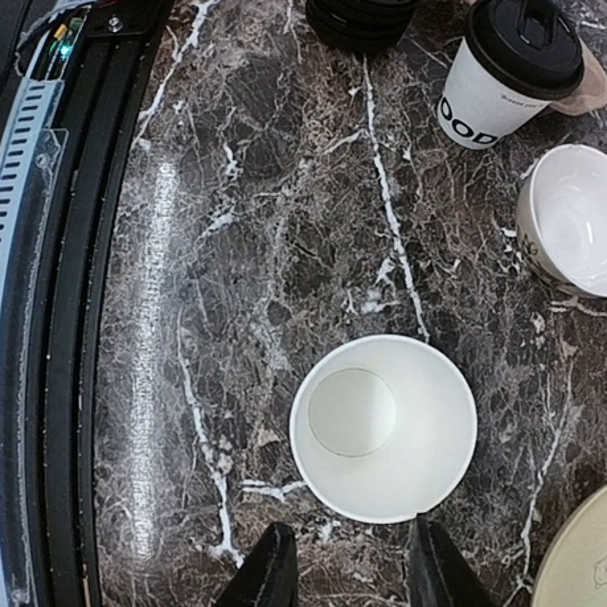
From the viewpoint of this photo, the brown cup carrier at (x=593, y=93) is 34 cm away.
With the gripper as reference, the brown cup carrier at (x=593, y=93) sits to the right.
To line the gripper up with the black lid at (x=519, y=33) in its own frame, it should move 10 cm right and 14 cm up.
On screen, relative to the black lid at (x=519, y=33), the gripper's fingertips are lower.
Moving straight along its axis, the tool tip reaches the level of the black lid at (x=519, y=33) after 22 cm.
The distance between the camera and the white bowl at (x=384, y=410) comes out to 30 cm.
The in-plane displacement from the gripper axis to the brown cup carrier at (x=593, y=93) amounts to 22 cm right and 12 cm up.
